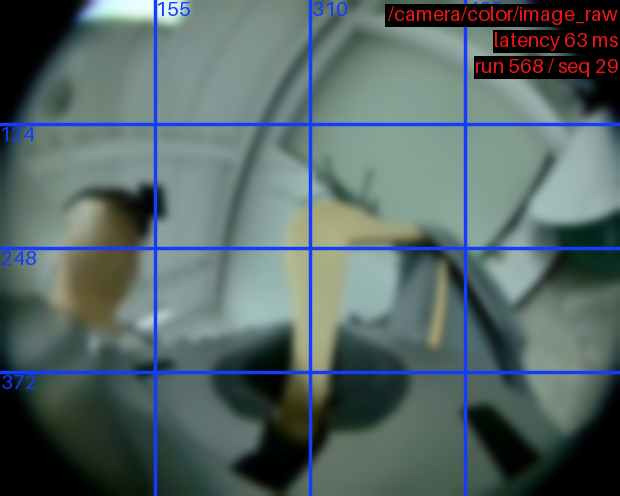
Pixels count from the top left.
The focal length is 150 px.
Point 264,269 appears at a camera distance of 1.72 meters.
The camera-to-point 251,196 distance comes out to 1.51 meters.
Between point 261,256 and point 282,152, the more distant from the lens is point 261,256.
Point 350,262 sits 1.10 meters from the camera.
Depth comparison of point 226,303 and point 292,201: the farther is point 226,303.
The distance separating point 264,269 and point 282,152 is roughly 1.29 meters.
